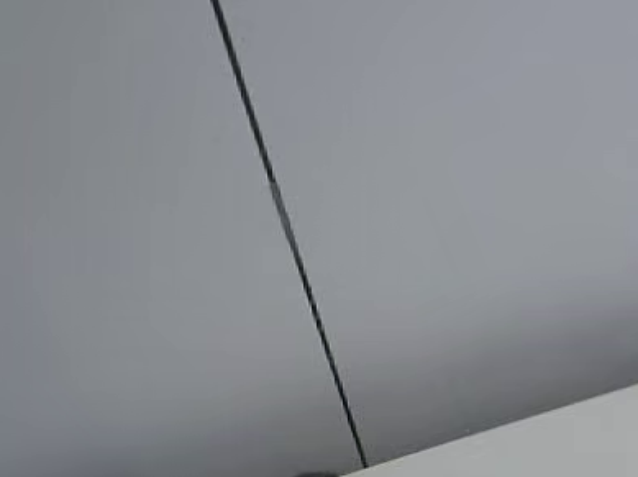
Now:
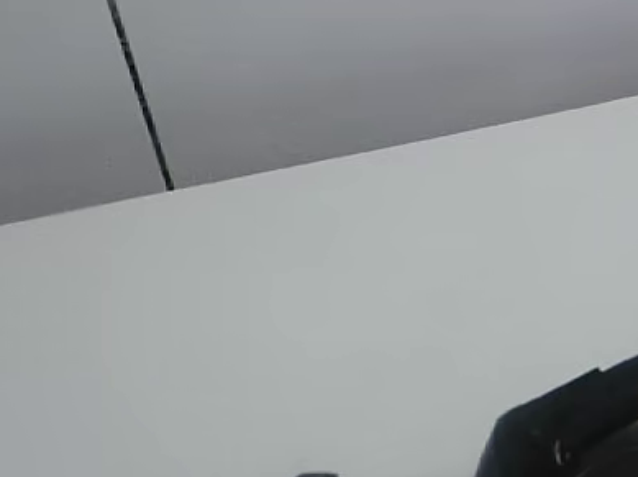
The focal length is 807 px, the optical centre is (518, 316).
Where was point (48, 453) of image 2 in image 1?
out of view
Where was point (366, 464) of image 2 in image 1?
out of view
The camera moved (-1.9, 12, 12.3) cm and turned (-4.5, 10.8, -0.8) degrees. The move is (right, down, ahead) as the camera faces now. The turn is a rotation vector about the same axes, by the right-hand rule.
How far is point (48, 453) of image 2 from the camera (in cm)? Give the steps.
Same point in image 1: out of view, so can't triangulate
Estimated depth ~ 33.4 cm
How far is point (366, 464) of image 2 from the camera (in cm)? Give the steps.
Same point in image 1: out of view, so can't triangulate
Estimated depth ~ 32.5 cm
